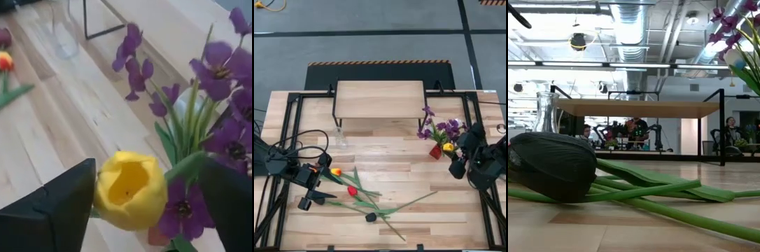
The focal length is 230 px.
**Compute the lateral displacement of the yellow flower at pixel <129, 189> from the center of the fingertips. (Unit: cm)**
0.9 cm left

